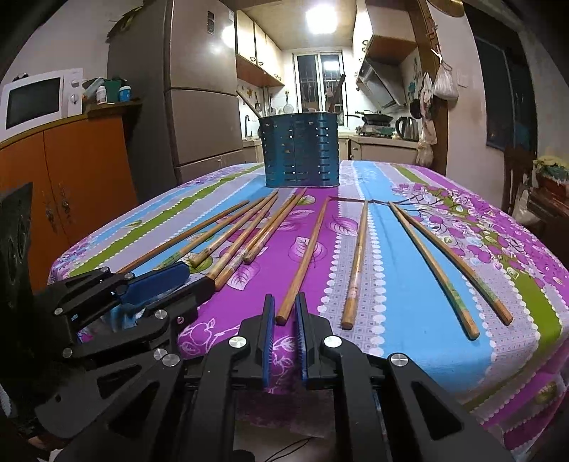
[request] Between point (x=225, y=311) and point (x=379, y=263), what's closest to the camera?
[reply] Point (x=225, y=311)
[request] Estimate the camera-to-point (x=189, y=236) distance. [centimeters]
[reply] 24.9 cm
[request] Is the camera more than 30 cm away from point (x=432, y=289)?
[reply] No
